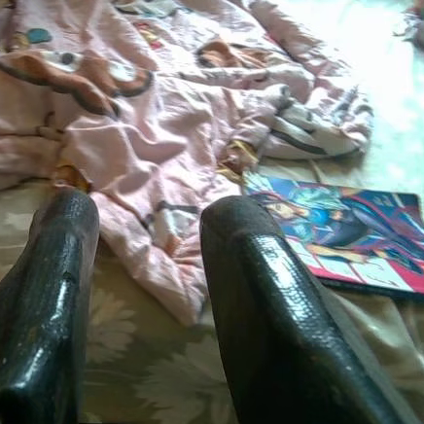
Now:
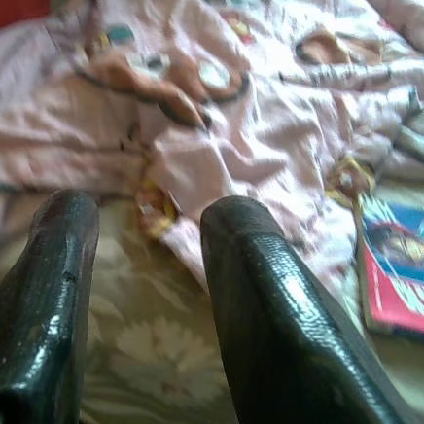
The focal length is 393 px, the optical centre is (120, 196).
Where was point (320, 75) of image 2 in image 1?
[214, 75]
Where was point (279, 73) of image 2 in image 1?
[180, 73]
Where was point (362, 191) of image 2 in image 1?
[246, 167]
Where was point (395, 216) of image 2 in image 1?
[272, 186]
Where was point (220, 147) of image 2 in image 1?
[127, 132]
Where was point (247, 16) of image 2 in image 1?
[156, 26]
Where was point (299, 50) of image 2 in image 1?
[199, 55]
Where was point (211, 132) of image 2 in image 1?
[119, 120]
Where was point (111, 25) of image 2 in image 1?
[30, 29]
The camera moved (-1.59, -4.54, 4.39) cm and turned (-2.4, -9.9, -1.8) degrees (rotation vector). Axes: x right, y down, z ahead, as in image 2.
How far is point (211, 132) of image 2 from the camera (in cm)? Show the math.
In image 1: (119, 120)
Lens distortion: small
With the camera's turn undone = (119, 120) rotated by (2.4, 9.9, 1.8) degrees = (191, 103)
Shift in y = 103 − 132 = -29 px
Pixels from centre = 103 − 196 = -93 px
Depth = (focal length × move down − pixels from centre × move ahead) / shift = (393 × (-4.54) − (-93) × 4.39) / (-29) = (-1784.22 − (-408.27)) / (-29) = -1375.95 / (-29) = 47.4 cm
